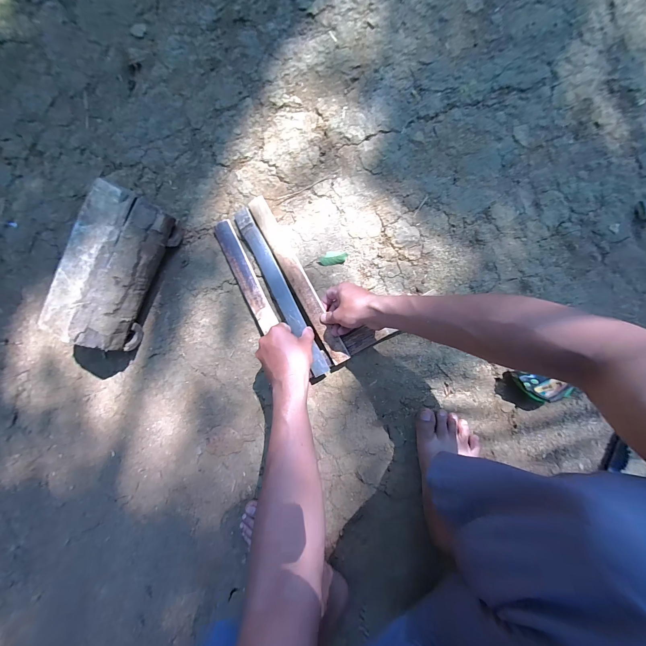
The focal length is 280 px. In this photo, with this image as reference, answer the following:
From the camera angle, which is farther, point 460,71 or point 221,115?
point 221,115

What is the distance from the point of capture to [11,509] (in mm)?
665

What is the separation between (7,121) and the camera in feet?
2.097

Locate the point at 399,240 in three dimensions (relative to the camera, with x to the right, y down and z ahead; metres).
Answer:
(0.141, -0.153, 0.520)

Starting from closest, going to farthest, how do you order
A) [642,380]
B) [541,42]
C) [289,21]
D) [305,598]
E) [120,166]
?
1. [642,380]
2. [305,598]
3. [541,42]
4. [289,21]
5. [120,166]

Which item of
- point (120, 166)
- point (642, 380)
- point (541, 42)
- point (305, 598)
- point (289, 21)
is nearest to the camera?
point (642, 380)

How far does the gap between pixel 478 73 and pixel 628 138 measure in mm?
270

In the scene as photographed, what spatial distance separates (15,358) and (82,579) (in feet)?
1.772

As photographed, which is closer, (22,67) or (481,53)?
(481,53)

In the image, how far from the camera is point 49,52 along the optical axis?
62.2 cm

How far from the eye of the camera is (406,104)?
1.699ft

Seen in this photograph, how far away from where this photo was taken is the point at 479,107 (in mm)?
497

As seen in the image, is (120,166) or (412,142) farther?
(120,166)

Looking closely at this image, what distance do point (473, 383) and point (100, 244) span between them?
0.694 m

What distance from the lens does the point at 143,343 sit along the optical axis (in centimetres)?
59.8

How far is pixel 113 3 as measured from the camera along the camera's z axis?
24.20 inches

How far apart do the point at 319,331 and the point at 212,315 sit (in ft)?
0.750

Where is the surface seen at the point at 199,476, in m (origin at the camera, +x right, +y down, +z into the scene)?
(-0.257, 0.320, 0.587)

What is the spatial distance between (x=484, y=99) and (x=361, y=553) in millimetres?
863

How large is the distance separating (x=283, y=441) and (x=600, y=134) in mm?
708

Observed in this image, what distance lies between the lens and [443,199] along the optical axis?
0.512 metres

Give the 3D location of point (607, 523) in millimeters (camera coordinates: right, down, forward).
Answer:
(154, 108, 151)

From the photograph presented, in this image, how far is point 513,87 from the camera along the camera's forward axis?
0.490m
